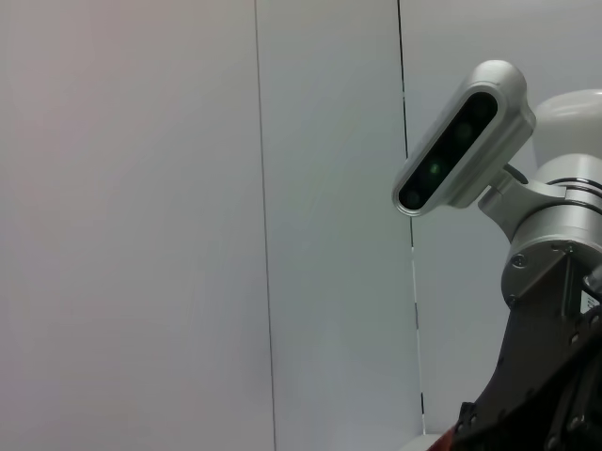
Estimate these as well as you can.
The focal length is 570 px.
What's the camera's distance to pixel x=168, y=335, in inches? 21.4in
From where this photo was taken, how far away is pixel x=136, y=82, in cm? 53.4cm
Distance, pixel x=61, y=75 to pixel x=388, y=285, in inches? 23.2in
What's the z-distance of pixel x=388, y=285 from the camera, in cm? 90.4cm
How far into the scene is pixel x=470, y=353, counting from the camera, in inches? 36.4in
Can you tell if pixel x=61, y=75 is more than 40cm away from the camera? Yes
